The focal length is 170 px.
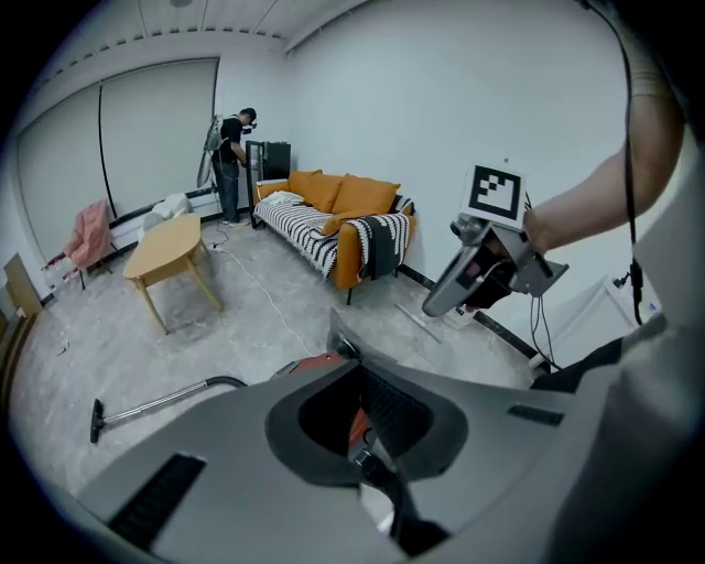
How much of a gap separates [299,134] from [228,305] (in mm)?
2345

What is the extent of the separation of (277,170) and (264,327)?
6.839 feet

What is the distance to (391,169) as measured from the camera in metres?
1.196

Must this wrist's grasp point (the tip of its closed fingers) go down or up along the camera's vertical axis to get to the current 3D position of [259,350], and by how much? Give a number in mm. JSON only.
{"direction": "down", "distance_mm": 311}

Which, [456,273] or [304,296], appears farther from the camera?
[304,296]

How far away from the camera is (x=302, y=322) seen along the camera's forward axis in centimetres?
96.1

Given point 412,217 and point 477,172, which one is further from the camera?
point 412,217

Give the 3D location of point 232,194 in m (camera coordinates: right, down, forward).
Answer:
(-1.617, -1.151, 1.750)

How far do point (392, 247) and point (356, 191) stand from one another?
569 millimetres

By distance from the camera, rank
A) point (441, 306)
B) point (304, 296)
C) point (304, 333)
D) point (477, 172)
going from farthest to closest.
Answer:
point (304, 296) → point (304, 333) → point (441, 306) → point (477, 172)

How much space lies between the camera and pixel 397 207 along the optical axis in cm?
115.1

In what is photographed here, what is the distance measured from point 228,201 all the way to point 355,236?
2122mm

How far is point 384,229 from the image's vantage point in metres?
0.892

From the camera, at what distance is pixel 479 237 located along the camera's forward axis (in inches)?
5.75

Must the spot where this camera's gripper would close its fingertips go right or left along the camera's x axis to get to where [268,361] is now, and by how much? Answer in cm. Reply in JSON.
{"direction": "left", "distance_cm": 45.1}

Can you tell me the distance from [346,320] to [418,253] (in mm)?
805

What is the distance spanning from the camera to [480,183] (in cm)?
13.1

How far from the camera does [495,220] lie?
0.127m

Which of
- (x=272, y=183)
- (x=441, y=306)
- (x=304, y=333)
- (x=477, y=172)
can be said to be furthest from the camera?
(x=272, y=183)

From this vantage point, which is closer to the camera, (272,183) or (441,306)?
(441,306)

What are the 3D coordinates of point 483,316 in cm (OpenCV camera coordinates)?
(97.6, 26.8, 109.6)

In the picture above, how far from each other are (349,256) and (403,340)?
0.589 meters

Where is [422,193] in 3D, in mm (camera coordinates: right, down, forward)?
(492, -663, 1114)

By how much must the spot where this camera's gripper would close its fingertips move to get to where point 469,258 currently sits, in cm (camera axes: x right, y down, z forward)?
(11.4, -7.9, 4.8)

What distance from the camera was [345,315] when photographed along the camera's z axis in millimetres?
1047

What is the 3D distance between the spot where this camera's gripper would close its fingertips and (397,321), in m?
1.013

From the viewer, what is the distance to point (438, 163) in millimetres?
937
